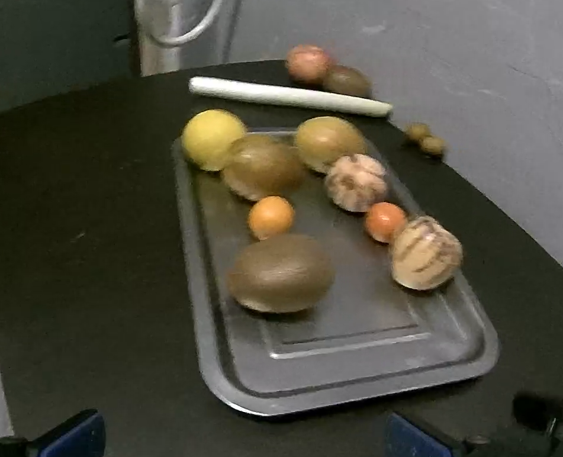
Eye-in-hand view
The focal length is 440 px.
<question>Do you see a yellow fruit anywhere?</question>
<answer>Yes</answer>
<question>From where the camera is, is pixel (129, 143) the more distant one compared to the metal tray seen at (359, 370)? It may not be in the frame, in which case answer unknown.</question>
<answer>Yes</answer>
<question>Tell me the distance from the camera to pixel (438, 297). (Unit: centimeters)</question>
<answer>Around 33.1 cm</answer>
<question>What's the range from the camera to the striped melon seen at (425, 251) (centimeters)? It may not be in the frame, in which case answer unknown.</question>
<answer>Around 30.5 cm</answer>
